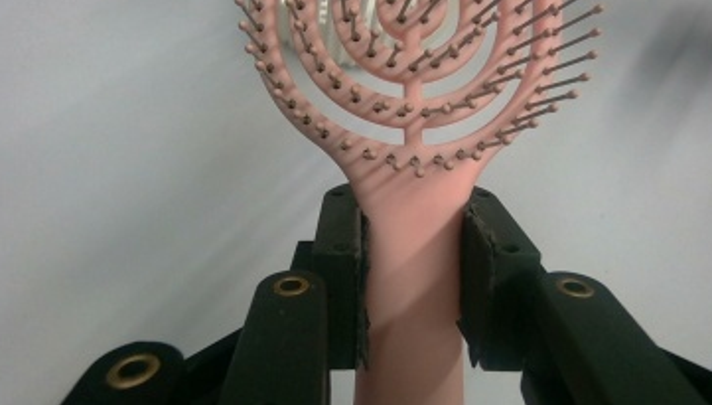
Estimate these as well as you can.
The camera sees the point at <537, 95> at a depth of 7.8 cm.
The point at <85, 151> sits 20.6 cm from the camera.
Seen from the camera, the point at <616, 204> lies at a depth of 23.7 cm.
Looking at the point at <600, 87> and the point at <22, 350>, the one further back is the point at <600, 87>.
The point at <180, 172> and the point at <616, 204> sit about 23.5 cm from each other.
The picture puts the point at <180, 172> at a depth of 20.8 cm.
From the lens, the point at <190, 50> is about 24.6 cm away.
